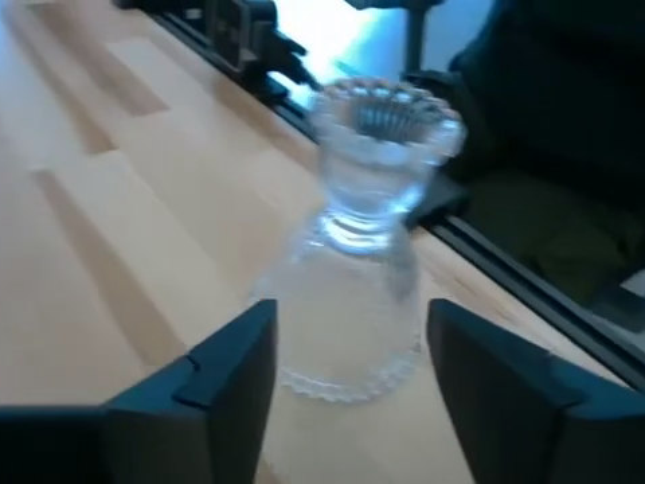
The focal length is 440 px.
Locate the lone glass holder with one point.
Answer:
(352, 256)

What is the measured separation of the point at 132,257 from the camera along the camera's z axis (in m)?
0.185

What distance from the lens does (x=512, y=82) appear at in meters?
0.527

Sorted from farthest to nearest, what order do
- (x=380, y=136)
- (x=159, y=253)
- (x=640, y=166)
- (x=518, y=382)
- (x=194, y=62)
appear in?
(x=640, y=166)
(x=194, y=62)
(x=159, y=253)
(x=380, y=136)
(x=518, y=382)

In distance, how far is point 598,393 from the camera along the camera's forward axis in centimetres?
6.1

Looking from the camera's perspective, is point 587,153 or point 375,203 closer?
point 375,203

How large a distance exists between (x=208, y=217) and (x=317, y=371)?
0.094 meters

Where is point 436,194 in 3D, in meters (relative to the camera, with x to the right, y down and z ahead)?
(0.059, -0.025, 0.229)

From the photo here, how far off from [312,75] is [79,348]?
21.3 centimetres

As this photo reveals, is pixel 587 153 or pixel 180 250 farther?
pixel 587 153

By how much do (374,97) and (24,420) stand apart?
10.7 cm

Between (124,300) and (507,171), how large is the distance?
52.0 cm

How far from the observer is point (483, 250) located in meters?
0.216

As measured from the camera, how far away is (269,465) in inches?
5.25

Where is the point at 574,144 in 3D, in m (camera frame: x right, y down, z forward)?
(0.296, -0.114, 0.513)

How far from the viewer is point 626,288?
0.649 m

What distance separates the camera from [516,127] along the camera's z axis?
0.540 meters

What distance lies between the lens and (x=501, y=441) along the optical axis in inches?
2.88
